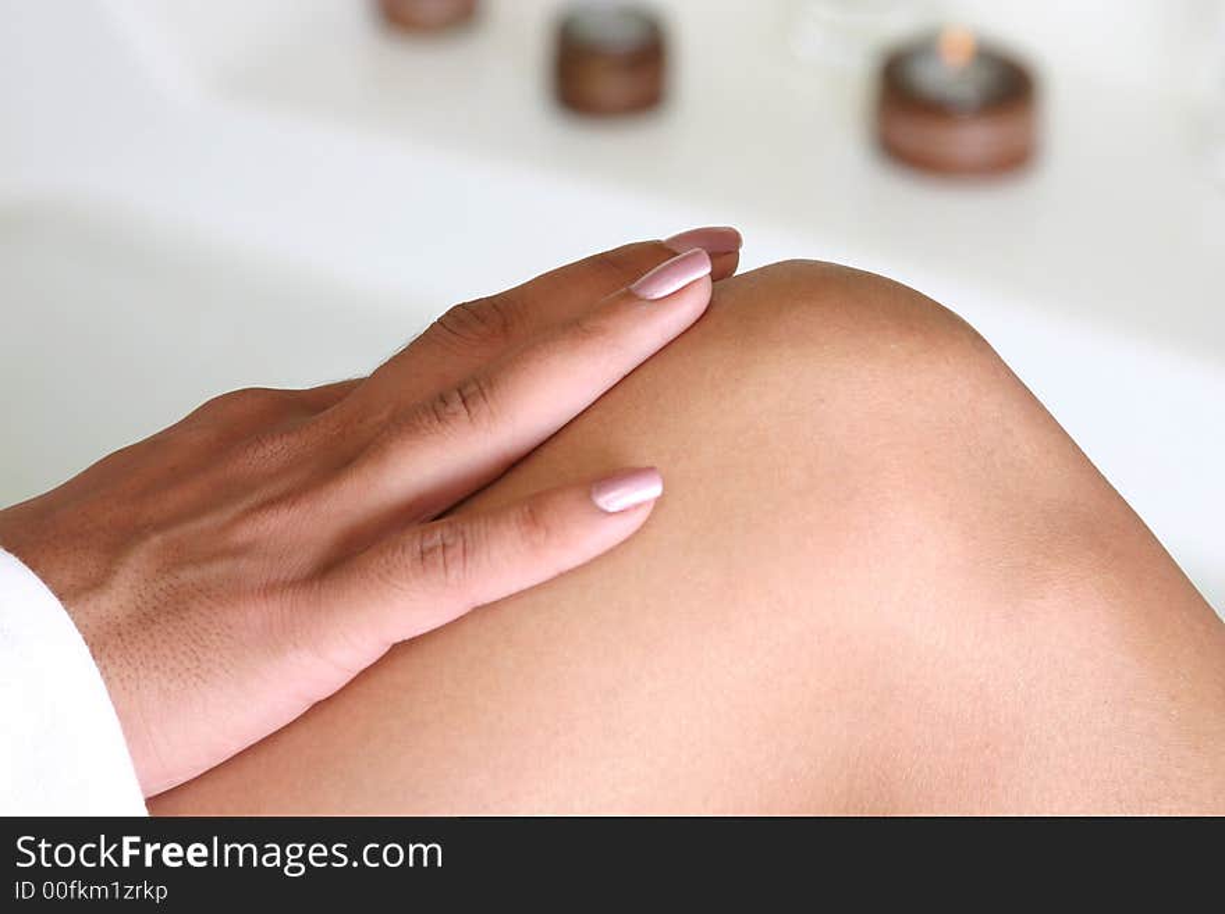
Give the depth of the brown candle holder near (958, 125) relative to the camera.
about 1032 millimeters

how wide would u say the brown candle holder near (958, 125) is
about 65 millimeters

